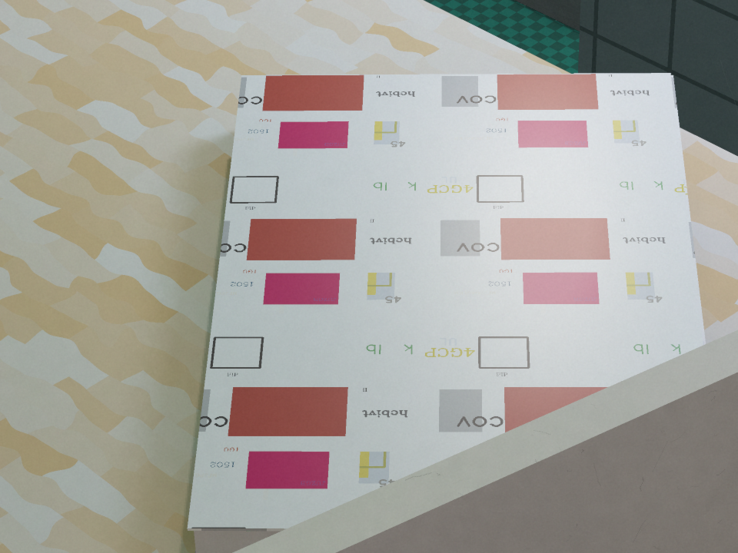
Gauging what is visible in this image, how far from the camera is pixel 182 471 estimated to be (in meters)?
0.747

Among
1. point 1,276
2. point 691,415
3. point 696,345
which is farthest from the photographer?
point 1,276

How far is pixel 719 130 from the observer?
4.416 feet

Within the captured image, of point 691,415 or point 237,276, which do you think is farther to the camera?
point 237,276

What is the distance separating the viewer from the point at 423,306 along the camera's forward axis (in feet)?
2.535

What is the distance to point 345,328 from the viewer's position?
2.511ft

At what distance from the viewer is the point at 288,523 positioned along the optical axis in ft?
2.294

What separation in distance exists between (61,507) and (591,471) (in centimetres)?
21.1

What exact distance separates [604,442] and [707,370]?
1.38 inches

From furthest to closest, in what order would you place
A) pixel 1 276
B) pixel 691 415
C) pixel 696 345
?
1. pixel 1 276
2. pixel 696 345
3. pixel 691 415

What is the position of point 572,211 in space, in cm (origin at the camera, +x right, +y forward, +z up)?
(6.9, 80.9, 2.2)

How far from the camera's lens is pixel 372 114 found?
85.5cm

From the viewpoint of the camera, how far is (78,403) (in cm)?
77.3

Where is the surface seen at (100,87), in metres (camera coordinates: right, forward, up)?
(-0.102, 0.909, 0.072)

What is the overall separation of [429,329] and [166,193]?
13.9cm

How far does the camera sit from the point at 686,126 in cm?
136.3

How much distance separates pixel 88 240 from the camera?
0.838m

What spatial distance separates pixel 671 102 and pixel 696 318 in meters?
0.118

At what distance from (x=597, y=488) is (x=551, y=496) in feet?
0.048

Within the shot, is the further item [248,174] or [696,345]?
[248,174]

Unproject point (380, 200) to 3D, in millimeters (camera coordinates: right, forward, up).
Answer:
(4, 816, 26)

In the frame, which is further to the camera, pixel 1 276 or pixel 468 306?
pixel 1 276

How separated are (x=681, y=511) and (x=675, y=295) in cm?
16.4
